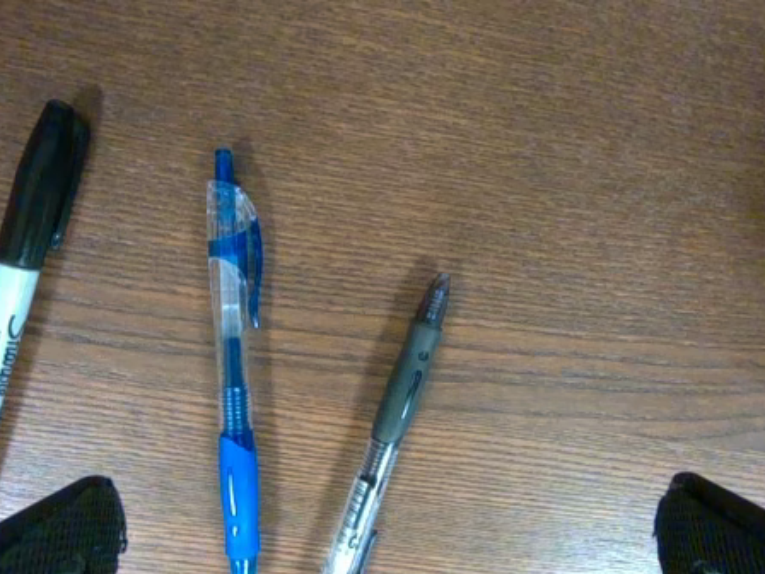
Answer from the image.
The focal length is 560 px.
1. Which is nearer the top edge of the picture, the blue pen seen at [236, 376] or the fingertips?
the blue pen seen at [236, 376]
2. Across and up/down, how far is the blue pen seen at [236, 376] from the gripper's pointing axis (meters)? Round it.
left 0.05 meters, then down 0.02 meters
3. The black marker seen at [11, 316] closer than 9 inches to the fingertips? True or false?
true
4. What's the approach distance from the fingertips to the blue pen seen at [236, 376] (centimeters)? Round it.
~8 centimeters
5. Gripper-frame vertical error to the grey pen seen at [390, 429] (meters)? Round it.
down 0.04 meters
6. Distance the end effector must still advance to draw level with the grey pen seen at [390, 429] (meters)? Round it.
~0.07 meters
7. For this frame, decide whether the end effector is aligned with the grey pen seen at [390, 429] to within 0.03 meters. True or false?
false
